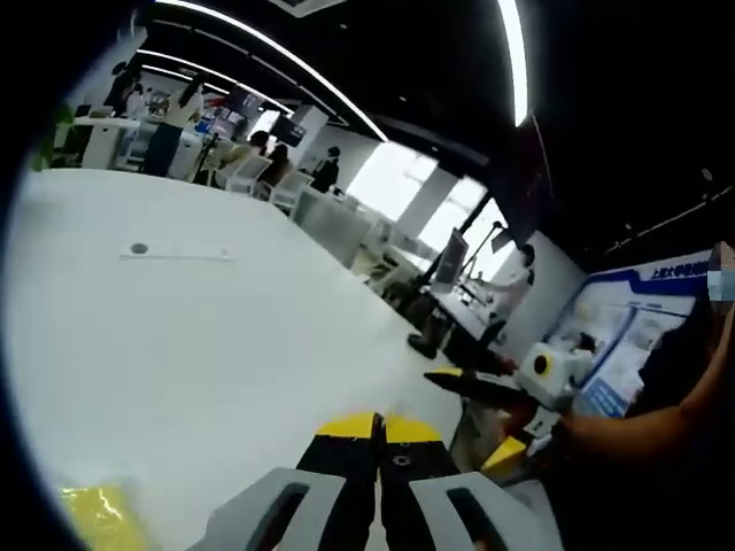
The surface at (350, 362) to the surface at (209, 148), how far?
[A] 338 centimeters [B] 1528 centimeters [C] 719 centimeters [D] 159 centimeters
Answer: [A] 338 centimeters
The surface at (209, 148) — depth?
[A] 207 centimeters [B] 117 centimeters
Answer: [A] 207 centimeters
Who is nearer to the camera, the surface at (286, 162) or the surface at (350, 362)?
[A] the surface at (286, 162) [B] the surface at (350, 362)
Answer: [B] the surface at (350, 362)
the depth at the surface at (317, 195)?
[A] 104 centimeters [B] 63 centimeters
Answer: [A] 104 centimeters
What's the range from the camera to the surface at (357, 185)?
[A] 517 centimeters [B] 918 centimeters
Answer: [A] 517 centimeters
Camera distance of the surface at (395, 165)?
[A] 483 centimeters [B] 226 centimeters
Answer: [A] 483 centimeters
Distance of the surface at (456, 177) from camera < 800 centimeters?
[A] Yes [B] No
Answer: [A] Yes
